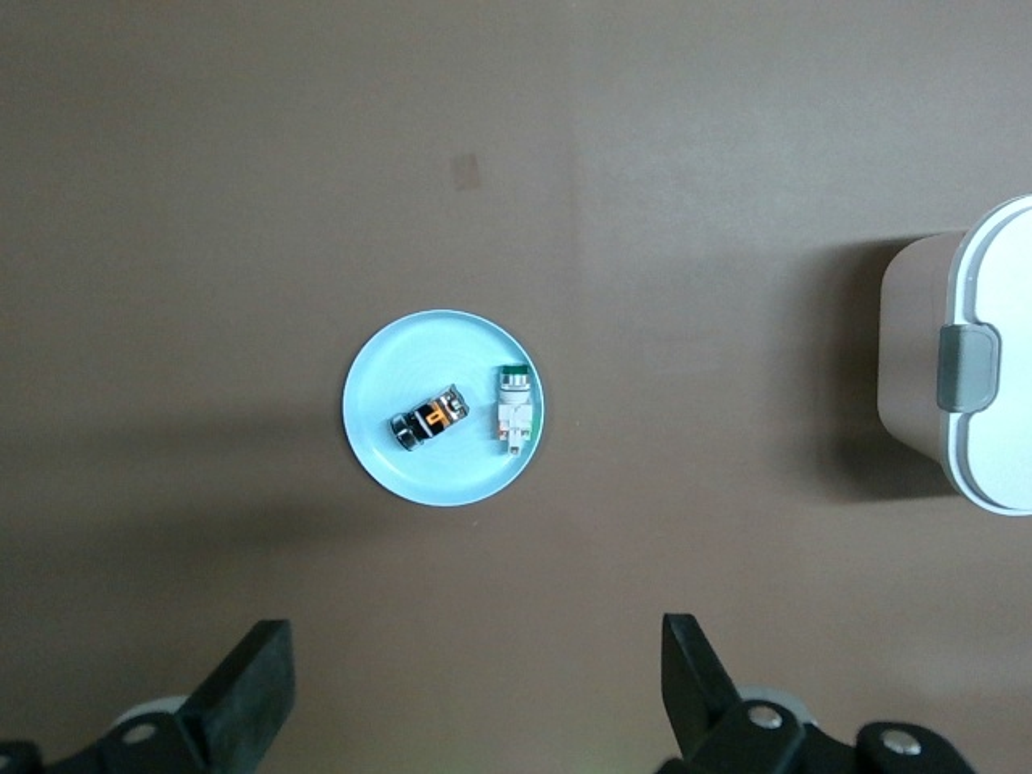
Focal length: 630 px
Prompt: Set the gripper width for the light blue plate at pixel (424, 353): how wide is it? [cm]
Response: roughly 18.4 cm

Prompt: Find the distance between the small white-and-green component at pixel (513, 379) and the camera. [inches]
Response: roughly 22.2 in

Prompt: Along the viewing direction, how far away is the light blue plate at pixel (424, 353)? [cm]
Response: roughly 58.0 cm

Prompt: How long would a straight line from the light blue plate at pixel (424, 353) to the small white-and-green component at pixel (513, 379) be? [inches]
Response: roughly 3.4 in

